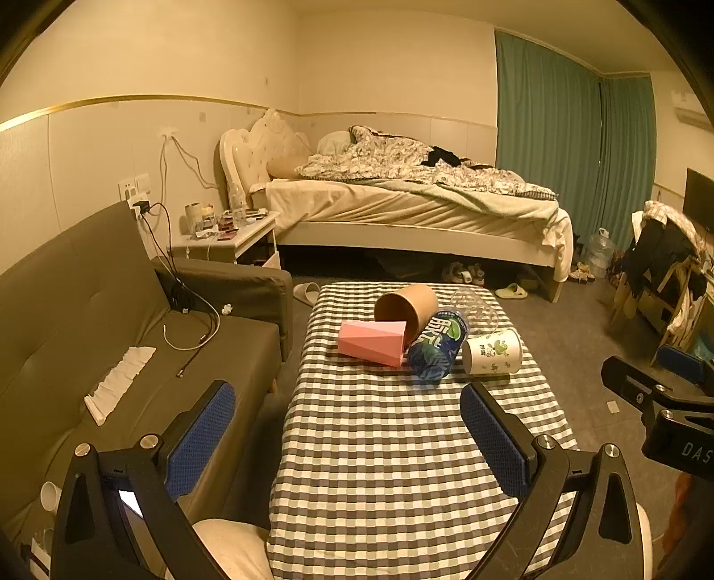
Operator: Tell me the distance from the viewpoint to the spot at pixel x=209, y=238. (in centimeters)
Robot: The depth is 103.1 centimeters.
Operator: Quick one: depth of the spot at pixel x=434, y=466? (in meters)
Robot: Estimated at 0.266 meters.
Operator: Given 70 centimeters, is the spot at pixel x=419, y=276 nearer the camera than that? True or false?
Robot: false
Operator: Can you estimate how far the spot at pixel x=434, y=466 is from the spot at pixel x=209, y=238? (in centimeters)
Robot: Somewhere around 112.3 centimeters.
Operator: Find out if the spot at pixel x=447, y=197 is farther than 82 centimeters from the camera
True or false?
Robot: true
